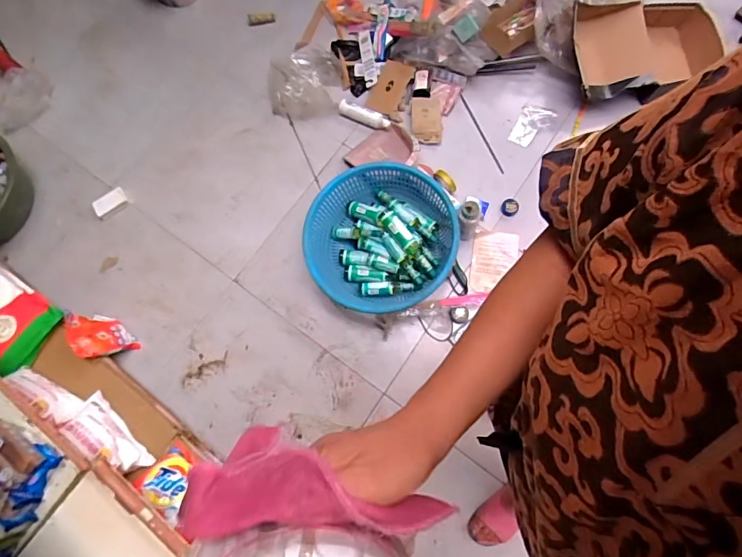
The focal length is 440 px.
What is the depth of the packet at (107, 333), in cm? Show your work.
Endpoints: (64, 336), (140, 342)
Actual size ≈ 22.8 cm
Size in pixels = √((140 − 64)² + (342 − 336)²) = 76 px
Depth = focal length × actual size ÷ size in pixels = 440 × 22.8 ÷ 76 = 132.0 cm
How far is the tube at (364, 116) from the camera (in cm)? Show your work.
Endpoints: (338, 106), (389, 126)
Actual size ≈ 19.7 cm
Size in pixels = √((389 − 338)² + (126 − 106)²) = 55 px
Depth = focal length × actual size ÷ size in pixels = 440 × 19.7 ÷ 55 = 157.6 cm
